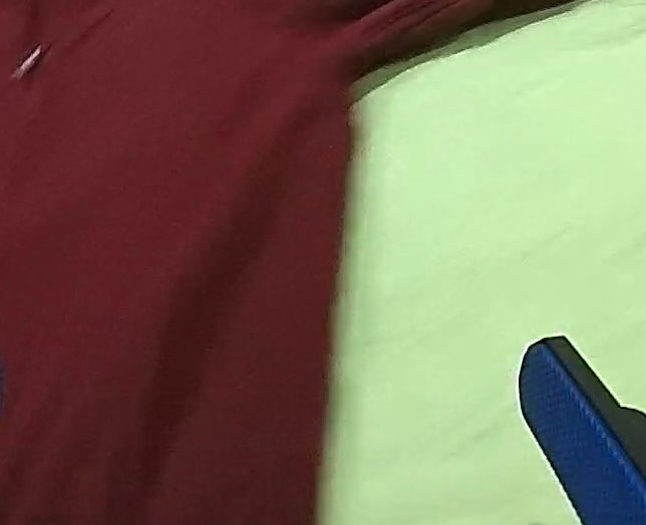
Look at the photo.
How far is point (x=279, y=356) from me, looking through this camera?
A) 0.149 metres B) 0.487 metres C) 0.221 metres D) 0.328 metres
C)
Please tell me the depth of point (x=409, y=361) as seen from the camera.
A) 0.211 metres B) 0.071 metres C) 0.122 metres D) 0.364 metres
A)
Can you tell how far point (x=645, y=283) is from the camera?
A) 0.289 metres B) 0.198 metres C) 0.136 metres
B)
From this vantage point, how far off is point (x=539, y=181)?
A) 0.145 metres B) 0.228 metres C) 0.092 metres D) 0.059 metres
B)
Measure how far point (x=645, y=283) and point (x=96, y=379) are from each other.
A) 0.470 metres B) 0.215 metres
B)
